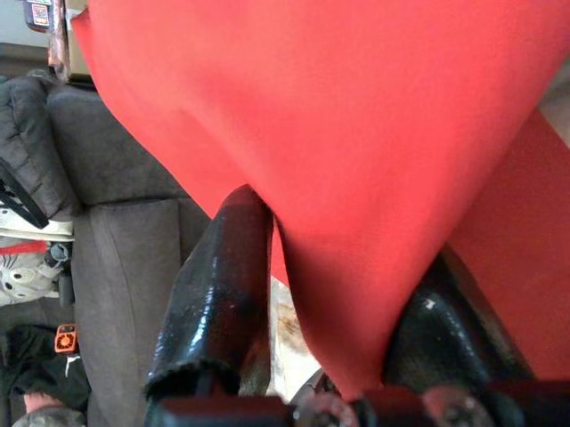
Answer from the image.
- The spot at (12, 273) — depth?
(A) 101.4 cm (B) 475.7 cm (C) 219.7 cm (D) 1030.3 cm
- A
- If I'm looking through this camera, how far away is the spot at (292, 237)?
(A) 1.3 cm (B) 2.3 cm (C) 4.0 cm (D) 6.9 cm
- D
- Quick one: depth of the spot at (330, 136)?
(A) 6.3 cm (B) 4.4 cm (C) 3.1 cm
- A
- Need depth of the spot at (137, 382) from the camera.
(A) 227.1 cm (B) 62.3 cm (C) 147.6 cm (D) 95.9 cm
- D
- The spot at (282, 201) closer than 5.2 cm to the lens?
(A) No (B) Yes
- A
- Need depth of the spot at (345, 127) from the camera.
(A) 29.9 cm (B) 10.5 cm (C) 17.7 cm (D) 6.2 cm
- D
